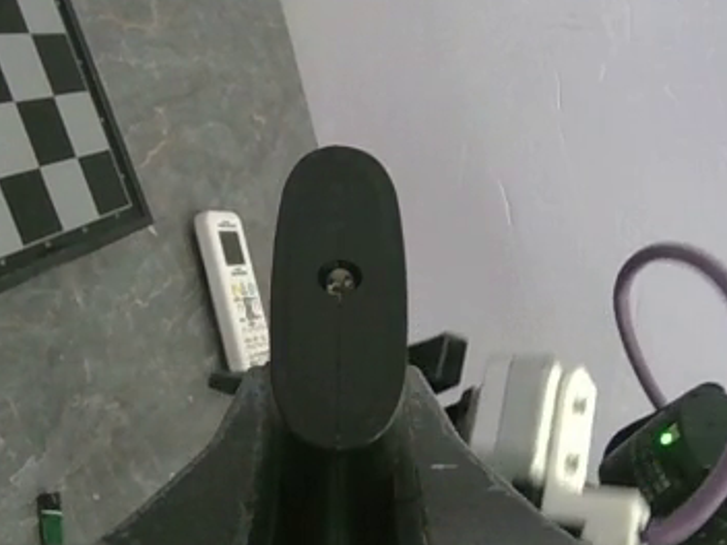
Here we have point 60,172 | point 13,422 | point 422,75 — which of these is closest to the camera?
point 13,422

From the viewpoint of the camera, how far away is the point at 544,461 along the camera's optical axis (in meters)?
0.279

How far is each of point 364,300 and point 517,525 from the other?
0.097ft

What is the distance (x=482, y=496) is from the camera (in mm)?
90

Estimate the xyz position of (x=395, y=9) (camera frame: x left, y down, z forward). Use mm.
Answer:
(-33, -274, 927)

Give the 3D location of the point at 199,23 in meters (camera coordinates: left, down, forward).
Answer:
(0.135, -0.205, 0.730)

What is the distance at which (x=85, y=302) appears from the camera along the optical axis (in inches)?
19.80

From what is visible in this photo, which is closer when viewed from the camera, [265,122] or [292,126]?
[265,122]

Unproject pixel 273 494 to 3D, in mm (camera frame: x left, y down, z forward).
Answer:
(10, 24, 95)

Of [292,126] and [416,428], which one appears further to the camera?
[292,126]

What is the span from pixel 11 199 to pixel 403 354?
38.3 centimetres

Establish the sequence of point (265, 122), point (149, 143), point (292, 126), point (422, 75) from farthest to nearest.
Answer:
point (422, 75) → point (292, 126) → point (265, 122) → point (149, 143)

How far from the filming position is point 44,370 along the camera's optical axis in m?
0.458

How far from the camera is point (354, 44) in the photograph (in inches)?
36.99

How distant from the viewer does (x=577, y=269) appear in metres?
0.878

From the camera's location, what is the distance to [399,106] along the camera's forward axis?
3.043 ft

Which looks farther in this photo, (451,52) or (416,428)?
(451,52)

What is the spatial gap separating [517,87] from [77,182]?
526 mm

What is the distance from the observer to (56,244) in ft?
1.508

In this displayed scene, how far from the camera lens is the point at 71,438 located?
46.2 cm

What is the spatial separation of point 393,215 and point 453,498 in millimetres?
32

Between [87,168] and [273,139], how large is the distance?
1.066ft

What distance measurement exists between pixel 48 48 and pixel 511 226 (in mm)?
522
